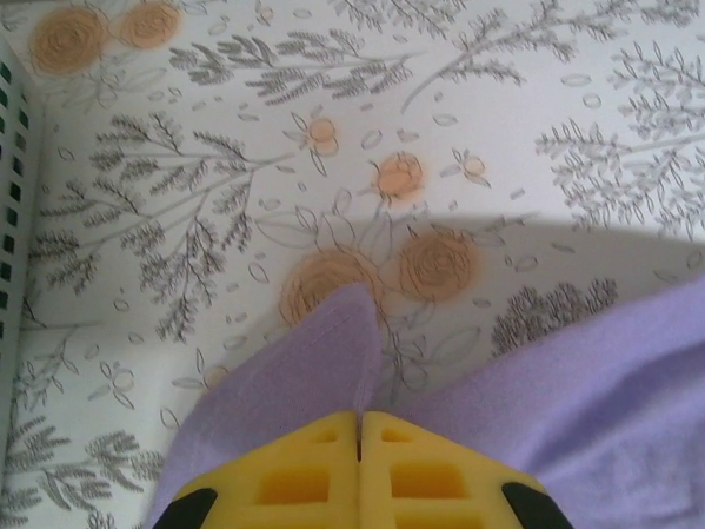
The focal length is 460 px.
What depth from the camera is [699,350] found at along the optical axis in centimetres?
15.4

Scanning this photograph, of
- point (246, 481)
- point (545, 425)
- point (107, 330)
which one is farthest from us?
point (107, 330)

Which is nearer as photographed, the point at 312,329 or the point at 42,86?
the point at 312,329

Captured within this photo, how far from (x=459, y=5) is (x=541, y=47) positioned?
4.1 cm

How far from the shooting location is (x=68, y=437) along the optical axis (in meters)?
0.170

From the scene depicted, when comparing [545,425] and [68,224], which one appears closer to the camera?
[545,425]

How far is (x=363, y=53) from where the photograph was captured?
20.0cm

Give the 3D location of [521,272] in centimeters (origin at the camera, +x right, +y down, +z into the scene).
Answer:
(6.3, 0.3, 17.0)

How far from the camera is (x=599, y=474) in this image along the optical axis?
5.86 inches

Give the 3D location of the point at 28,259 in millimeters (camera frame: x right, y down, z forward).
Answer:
(-136, -2, 190)

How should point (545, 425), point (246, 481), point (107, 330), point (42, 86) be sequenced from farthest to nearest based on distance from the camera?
point (42, 86) > point (107, 330) > point (545, 425) > point (246, 481)

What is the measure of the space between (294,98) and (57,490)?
0.587 ft

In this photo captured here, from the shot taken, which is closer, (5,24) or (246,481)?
(246,481)

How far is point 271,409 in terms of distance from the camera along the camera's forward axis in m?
0.162

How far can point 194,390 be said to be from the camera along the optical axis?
0.559 feet

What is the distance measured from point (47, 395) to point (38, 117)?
11.8 centimetres

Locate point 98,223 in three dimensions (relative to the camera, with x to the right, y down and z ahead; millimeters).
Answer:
(-107, -17, 192)

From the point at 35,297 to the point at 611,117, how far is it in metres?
0.245

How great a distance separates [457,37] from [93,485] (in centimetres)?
23.0

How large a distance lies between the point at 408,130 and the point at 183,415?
142 mm

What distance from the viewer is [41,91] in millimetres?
212

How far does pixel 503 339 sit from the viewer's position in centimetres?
16.5

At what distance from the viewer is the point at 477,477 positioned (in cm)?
6.5
